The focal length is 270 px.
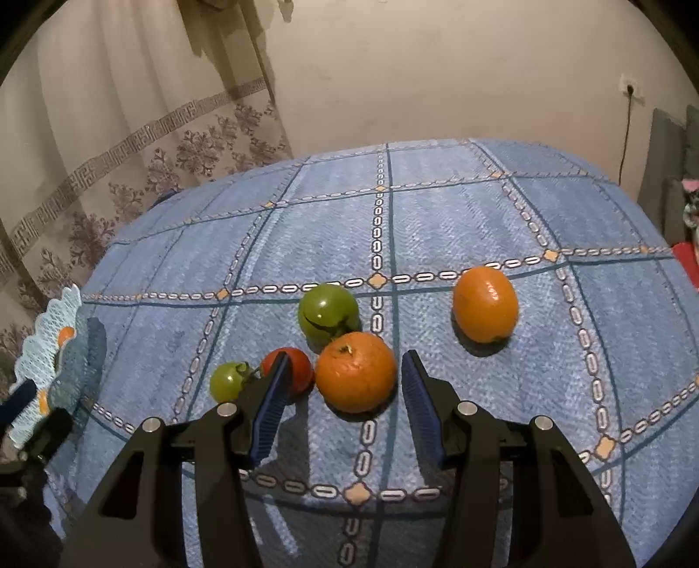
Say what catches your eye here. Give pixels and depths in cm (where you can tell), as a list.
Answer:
- red tomato (297, 372)
- big green tomato (328, 313): 13.7 cm
- small green tomato (227, 381): 12.4 cm
- orange (355, 385): 10.9 cm

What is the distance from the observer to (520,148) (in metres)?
0.274

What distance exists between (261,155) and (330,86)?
15.05 inches

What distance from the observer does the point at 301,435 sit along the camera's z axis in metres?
0.121

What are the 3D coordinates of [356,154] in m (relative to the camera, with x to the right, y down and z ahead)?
(0.013, -0.193, 0.354)

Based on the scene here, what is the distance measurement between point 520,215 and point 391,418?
184mm

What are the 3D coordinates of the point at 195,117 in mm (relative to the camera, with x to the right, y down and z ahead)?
(-387, -436, 503)

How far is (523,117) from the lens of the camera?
2.215 ft

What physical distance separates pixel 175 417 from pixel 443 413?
0.164 meters

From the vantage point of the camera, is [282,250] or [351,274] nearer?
[351,274]

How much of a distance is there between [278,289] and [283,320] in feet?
0.095

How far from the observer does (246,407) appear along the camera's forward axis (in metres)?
0.078

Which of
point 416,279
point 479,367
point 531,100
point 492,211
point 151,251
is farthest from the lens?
point 531,100

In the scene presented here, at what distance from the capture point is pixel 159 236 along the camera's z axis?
30.8cm

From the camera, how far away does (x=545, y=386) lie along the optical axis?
0.335 ft

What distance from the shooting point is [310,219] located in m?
0.245

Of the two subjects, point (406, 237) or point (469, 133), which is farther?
point (469, 133)

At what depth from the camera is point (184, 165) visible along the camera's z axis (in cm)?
54.0
